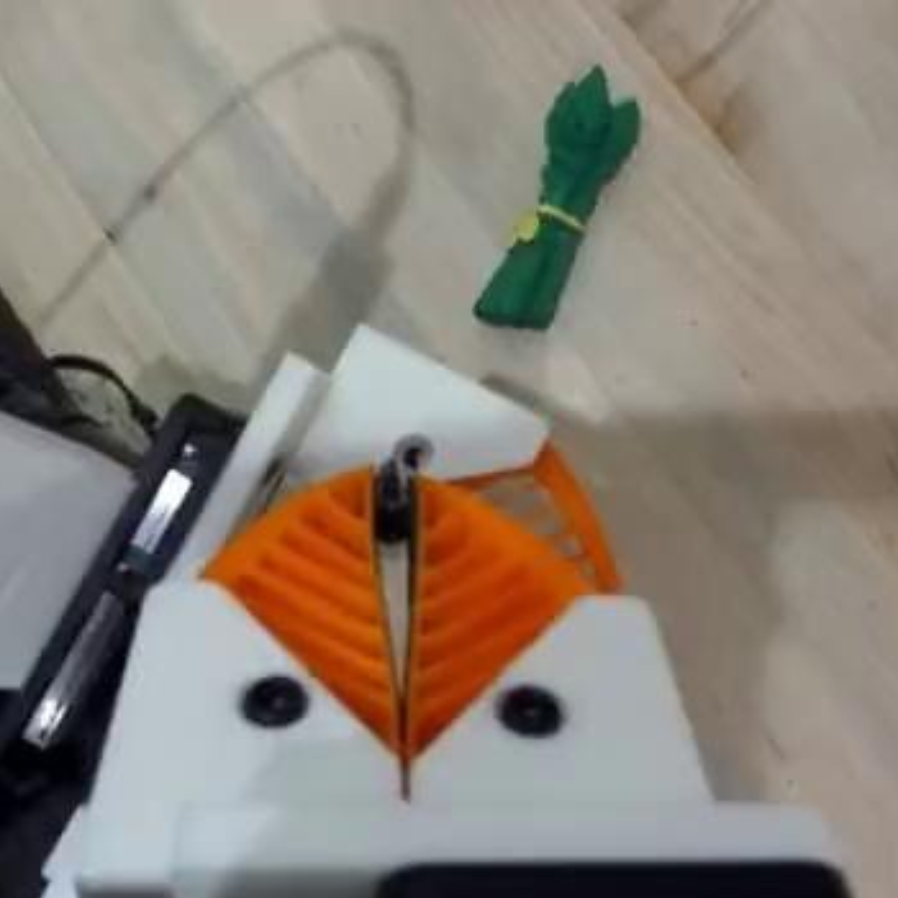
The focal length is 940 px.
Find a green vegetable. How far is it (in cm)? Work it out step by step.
Position in the image: (558, 201)
Endpoints: (498, 326), (609, 92)
Size in pixels = √((609 − 498)² + (326 − 92)²) = 259 px
Actual size ≈ 9.6 cm
Depth = focal length × actual size ÷ size in pixels = 940 × 9.6 ÷ 259 = 34.8 cm
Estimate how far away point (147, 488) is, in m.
0.214
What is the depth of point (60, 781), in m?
0.226
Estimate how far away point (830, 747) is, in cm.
35.9
